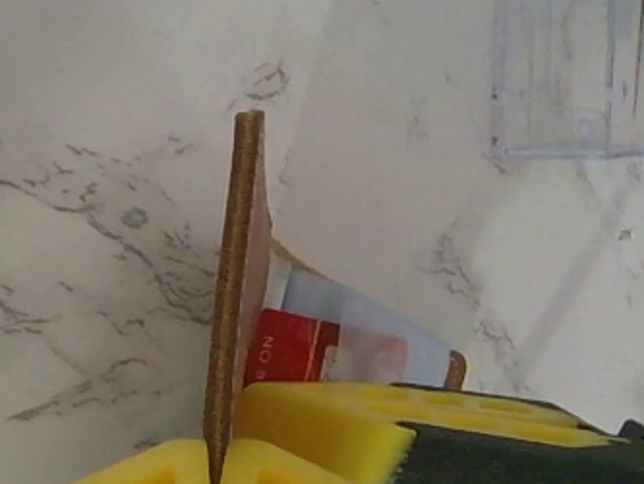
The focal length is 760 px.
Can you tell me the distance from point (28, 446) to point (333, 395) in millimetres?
54

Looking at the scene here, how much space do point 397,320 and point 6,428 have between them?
11.2 cm

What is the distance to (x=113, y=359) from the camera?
13.6 cm

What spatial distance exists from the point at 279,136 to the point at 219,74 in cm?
2.2

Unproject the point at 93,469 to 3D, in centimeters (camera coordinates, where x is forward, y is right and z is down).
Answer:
(13.5, -4.2, 4.2)

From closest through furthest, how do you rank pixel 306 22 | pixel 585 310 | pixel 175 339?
pixel 175 339 → pixel 306 22 → pixel 585 310

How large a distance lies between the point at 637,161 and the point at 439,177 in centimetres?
15.7

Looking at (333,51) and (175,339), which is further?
(333,51)

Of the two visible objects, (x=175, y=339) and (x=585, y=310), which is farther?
(x=585, y=310)

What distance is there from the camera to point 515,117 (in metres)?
0.251

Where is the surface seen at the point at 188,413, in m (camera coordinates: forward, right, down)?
(0.153, -0.027, 0.035)

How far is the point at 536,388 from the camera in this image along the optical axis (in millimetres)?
285

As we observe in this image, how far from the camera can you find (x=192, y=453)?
0.085 m

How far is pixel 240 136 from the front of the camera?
0.312 feet

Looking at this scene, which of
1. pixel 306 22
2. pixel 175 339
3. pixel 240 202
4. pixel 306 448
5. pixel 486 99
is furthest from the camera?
pixel 486 99

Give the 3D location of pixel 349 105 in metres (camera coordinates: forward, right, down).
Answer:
(0.184, 0.006, -0.032)

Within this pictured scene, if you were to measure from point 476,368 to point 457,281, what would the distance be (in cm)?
3.3

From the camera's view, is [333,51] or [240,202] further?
[333,51]

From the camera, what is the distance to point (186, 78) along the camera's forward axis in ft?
0.472

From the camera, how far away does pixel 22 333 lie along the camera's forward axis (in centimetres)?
12.1

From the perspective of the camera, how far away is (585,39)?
0.287 metres

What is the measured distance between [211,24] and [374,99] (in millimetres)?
56

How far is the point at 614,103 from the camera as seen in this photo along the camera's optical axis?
12.38 inches
